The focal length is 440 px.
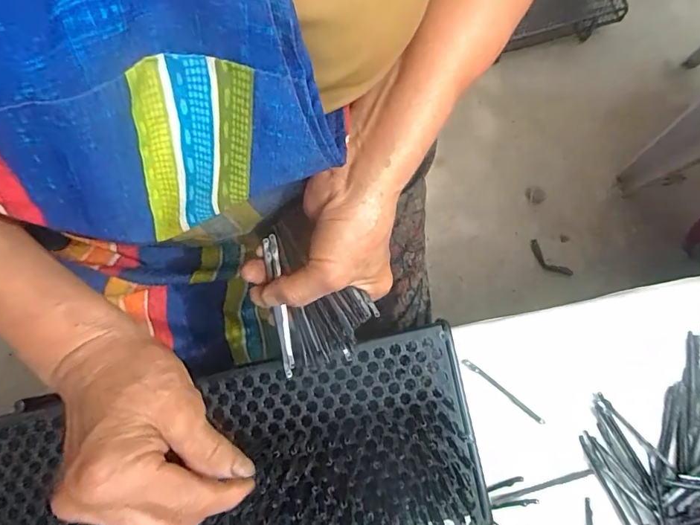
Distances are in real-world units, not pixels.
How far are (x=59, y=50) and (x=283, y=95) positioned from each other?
7.1cm

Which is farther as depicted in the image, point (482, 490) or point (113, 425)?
point (482, 490)

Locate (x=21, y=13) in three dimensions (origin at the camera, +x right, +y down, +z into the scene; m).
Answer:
(-0.091, -0.070, 0.134)

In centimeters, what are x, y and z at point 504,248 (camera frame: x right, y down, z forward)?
(34.5, -3.1, 95.1)

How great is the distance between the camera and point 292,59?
0.172 meters

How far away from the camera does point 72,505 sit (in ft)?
0.690

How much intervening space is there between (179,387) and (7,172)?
4.93 inches

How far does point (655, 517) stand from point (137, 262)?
489 millimetres

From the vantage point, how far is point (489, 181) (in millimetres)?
969

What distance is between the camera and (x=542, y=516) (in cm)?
36.0

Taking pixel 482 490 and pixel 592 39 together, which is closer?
pixel 482 490

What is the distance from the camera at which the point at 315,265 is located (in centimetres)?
27.2

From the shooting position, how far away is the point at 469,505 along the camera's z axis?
299 millimetres

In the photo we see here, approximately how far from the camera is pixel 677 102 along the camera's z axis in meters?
0.941

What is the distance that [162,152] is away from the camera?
21.0cm

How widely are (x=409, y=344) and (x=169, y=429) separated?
15.9 centimetres

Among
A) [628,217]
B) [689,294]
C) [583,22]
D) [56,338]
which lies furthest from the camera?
[583,22]

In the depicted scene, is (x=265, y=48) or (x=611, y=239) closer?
(x=265, y=48)

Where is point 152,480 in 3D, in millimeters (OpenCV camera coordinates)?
(-91, 102, 218)

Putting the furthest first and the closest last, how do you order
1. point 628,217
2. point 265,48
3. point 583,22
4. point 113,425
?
point 583,22 → point 628,217 → point 113,425 → point 265,48

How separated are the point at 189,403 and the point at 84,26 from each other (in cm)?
17.9

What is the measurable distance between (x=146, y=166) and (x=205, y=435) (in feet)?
0.471

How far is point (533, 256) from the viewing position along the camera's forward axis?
93.9 centimetres
